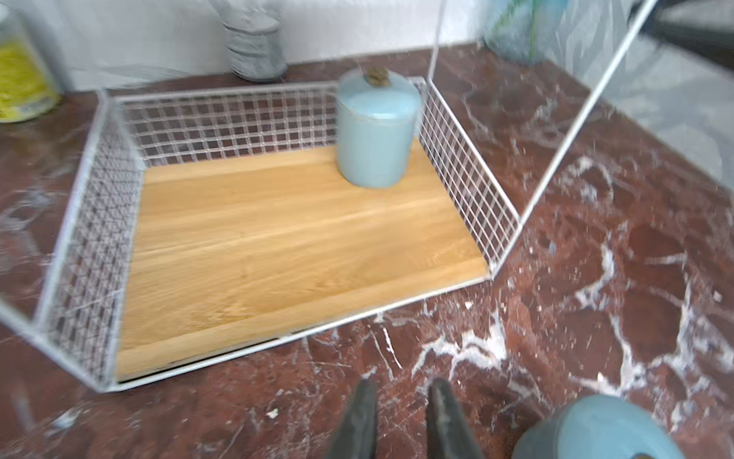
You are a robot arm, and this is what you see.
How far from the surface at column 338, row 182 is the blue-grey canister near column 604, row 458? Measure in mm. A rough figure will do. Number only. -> 292
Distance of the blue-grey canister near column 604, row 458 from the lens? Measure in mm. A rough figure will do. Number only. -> 168
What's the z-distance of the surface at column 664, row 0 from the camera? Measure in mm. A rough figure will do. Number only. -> 180
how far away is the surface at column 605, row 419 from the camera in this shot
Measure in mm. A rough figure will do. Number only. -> 181
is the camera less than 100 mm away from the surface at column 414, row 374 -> No.
